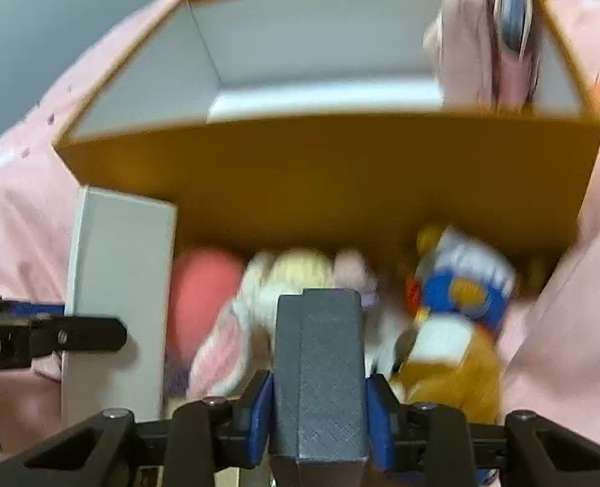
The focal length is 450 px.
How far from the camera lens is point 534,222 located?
0.716 ft

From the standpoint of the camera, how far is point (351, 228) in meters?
0.257

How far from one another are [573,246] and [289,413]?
18.3cm

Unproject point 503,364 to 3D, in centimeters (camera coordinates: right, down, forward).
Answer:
(10.0, 5.9, 20.2)

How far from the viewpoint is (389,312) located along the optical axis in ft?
0.866

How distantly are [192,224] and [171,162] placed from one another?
5.5 centimetres

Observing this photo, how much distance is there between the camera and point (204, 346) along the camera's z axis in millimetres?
250

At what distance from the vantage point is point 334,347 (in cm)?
14.3

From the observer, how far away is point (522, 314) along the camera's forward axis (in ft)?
0.720

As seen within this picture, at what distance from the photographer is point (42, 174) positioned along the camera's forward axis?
33.8 cm

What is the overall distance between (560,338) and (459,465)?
14.1 centimetres

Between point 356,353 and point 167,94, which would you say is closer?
point 356,353

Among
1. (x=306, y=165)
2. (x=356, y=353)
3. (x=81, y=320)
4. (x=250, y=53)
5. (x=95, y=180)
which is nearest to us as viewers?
(x=356, y=353)

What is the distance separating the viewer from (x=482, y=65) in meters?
0.282

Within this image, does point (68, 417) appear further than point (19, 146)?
No

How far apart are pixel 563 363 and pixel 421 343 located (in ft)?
0.215

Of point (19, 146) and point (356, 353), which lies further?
point (19, 146)

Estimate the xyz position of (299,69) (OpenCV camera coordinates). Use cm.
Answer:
(-0.2, -16.9, 42.0)

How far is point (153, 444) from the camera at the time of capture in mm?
88

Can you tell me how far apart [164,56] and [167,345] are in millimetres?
238

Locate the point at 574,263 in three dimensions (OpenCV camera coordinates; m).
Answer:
(0.140, 0.008, 0.203)

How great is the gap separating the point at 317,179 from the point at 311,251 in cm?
6.3

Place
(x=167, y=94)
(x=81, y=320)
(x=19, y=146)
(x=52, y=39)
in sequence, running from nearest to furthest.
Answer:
(x=81, y=320), (x=167, y=94), (x=19, y=146), (x=52, y=39)
